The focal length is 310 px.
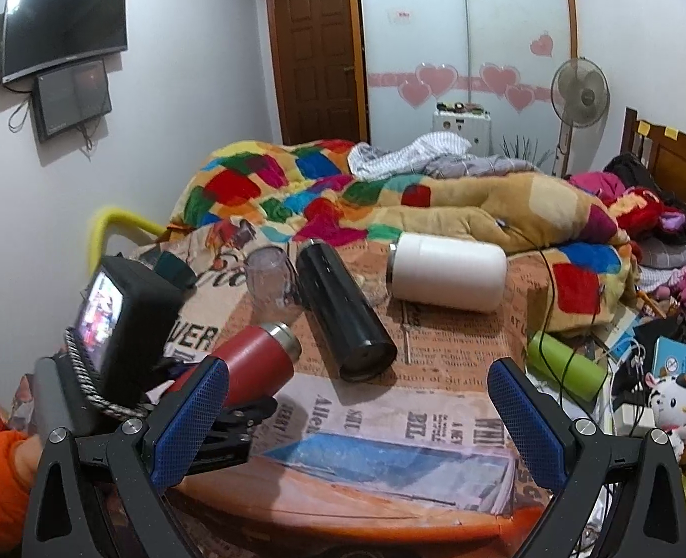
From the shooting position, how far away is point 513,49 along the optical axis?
1403mm

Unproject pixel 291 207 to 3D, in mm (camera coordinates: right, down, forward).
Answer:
(-155, -214, 906)

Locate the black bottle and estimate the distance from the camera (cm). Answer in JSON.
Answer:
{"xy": [343, 314], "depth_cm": 31.5}

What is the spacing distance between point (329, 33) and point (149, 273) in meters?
2.911

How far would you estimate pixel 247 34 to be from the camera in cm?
201.0

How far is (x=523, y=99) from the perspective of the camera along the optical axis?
62.82 inches

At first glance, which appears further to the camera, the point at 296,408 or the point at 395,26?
the point at 395,26

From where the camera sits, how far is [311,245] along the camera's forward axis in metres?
0.415

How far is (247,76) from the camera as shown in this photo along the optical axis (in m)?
2.199

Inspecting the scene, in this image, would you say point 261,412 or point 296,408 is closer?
point 261,412

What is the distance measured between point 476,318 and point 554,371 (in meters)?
0.223

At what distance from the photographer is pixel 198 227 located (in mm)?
805

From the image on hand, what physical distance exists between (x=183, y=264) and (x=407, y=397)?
0.379m

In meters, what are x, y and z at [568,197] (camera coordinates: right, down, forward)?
(0.519, -0.188, 0.558)

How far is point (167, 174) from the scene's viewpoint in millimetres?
1557

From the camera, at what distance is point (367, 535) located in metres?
0.194

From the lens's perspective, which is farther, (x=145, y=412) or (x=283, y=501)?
(x=283, y=501)

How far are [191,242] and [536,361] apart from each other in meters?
0.866
